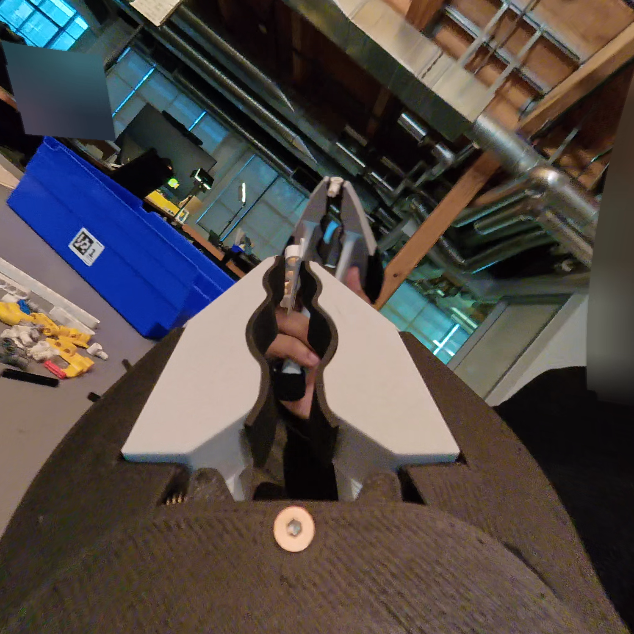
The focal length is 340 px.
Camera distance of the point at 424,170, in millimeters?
3996 millimeters
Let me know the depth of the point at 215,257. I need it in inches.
67.8 inches
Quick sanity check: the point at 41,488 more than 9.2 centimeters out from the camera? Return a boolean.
False
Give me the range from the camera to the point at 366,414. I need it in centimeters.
7.4 centimeters
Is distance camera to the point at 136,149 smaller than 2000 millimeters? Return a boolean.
False
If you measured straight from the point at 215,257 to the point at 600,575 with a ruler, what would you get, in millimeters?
1728 millimeters
